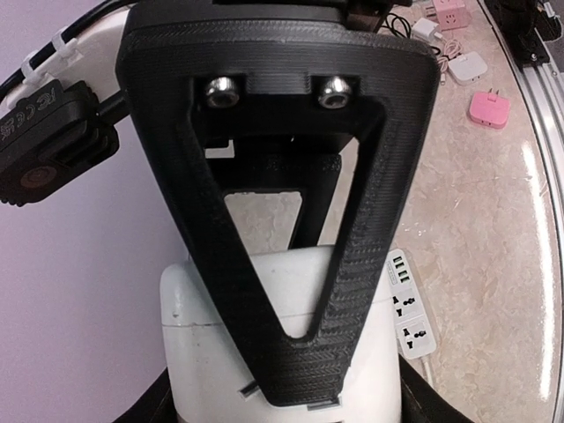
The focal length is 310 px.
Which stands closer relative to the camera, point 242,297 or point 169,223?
point 242,297

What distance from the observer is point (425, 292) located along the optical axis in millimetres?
416

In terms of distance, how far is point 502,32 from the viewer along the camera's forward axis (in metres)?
0.411

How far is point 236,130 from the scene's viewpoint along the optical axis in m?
0.063

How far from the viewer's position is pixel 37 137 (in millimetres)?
75

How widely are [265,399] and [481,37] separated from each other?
2.142ft

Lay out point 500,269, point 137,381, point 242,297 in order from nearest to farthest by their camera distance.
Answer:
point 242,297
point 500,269
point 137,381

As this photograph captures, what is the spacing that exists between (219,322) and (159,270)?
2.142ft

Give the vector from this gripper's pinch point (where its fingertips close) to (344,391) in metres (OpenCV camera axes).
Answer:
(0.012, -0.011, -0.034)

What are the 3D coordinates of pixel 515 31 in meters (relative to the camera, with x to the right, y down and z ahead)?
(0.419, -0.325, 0.381)

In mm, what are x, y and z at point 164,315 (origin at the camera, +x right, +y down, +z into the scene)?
(-27, 24, 65)

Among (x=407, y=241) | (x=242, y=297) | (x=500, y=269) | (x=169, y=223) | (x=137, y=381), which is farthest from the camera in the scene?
(x=169, y=223)

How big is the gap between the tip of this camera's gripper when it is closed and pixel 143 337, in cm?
61.0

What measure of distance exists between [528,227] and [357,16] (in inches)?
17.46

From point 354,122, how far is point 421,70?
18mm

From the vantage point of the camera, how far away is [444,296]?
39.9 cm

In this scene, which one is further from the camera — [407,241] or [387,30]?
[387,30]

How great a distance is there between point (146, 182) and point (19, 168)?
61.3 cm

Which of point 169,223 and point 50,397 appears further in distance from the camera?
point 169,223

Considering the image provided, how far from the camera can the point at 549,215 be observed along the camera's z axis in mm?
334

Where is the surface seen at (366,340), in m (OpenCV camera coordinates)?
(0.018, 0.028, 0.063)

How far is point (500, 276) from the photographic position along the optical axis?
360 millimetres

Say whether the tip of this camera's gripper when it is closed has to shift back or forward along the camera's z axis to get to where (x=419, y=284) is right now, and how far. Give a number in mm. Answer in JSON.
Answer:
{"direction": "forward", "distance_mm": 330}

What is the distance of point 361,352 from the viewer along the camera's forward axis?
0.203ft

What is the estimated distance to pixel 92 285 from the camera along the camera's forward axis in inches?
20.00

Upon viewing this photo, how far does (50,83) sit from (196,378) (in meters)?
0.099

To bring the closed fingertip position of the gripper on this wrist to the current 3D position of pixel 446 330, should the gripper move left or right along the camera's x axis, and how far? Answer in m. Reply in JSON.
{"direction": "right", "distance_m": 0.234}
